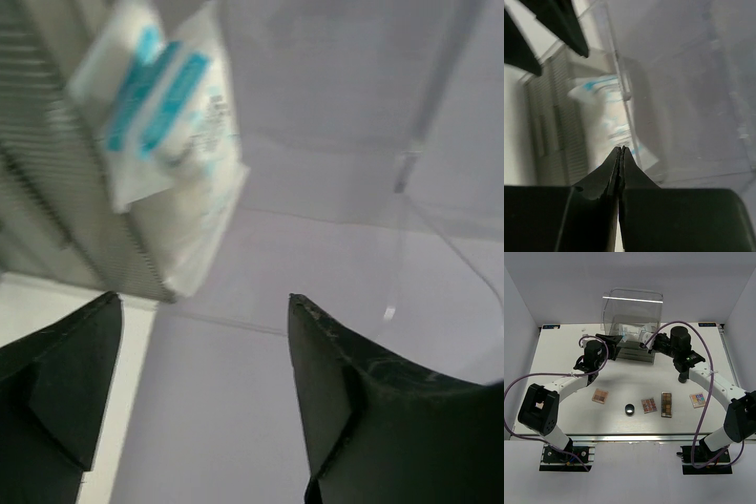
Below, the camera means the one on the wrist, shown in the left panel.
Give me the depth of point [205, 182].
0.217 metres

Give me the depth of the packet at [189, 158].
0.198 metres

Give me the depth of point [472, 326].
0.773 metres

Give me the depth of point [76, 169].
0.195 metres

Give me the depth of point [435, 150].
0.589 metres

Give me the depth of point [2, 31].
0.132 metres

